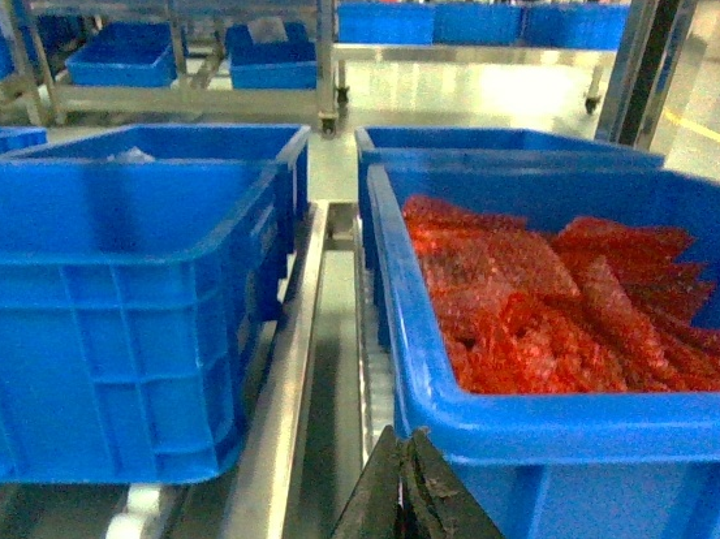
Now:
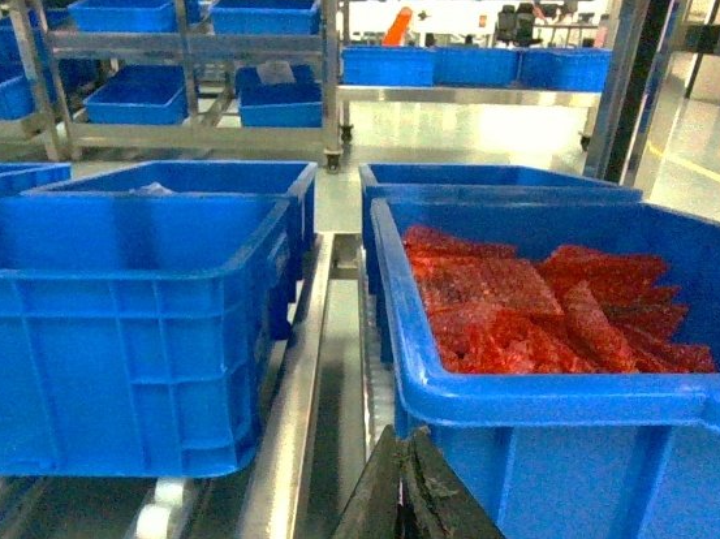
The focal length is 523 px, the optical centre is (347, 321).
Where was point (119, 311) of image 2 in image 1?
[74, 302]
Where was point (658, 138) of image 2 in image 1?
[671, 100]
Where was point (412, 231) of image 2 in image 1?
[412, 201]
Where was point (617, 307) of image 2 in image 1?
[638, 286]
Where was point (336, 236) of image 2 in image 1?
[331, 205]
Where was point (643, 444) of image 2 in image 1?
[705, 477]
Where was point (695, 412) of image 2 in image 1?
out of view
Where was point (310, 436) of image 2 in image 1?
[300, 434]
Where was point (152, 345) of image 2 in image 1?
[116, 340]
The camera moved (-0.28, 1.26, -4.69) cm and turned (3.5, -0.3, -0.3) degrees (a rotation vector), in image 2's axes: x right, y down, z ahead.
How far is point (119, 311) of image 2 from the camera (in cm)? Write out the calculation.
In image 1: (74, 302)
Lens distortion: small
Without the rotation = (74, 302) rotated by (-3.5, 0.3, 0.3) degrees = (78, 333)
Disparity in x = 78 - 119 = -41 px
Pixels from centre = 78 - 347 = -269 px
Depth = (focal length · move right - pixels from centre · move ahead) / disparity = (523 · (-0.28) - (-269) · (-4.69)) / (-41) = (-146.44 - 1261.61) / (-41) = -1408.05 / (-41) = 34.3 cm
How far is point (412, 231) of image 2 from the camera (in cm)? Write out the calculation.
In image 1: (412, 201)
Lens distortion: small
Without the rotation = (412, 201) rotated by (-3.5, 0.3, 0.3) degrees = (415, 234)
Disparity in x = 415 - 412 = 3 px, too small to triangulate
Depth by eye ≈ 65.1 cm
